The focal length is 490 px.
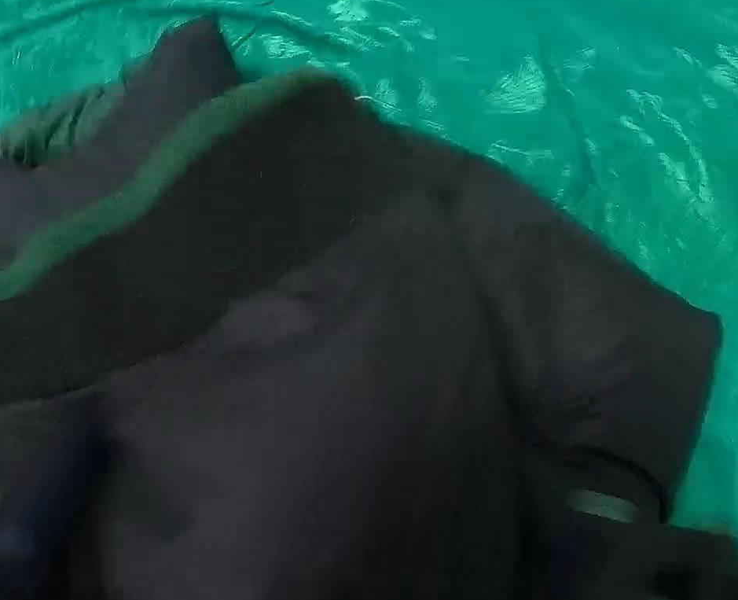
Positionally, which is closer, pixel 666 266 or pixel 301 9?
pixel 666 266

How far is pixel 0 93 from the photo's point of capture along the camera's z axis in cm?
36.7

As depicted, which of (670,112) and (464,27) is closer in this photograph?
(670,112)

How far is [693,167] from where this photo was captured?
0.584 ft

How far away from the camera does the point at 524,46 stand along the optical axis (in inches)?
8.83

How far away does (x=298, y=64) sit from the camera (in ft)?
0.85

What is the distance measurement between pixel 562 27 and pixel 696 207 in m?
0.12

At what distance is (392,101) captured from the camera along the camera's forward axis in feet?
0.76

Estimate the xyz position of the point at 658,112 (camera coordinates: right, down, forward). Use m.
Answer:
(0.144, -0.084, 0.191)

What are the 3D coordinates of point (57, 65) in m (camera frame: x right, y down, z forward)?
(-0.284, -0.221, 0.346)

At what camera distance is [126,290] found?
127 mm

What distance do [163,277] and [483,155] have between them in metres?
0.15

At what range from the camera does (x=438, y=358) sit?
4.77 inches

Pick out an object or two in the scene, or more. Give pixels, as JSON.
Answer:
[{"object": "dark jacket", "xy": [274, 439]}]

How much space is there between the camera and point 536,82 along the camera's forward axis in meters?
0.22

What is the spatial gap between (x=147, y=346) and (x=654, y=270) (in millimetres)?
188

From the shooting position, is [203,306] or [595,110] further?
[595,110]

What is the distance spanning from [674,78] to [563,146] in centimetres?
8.1
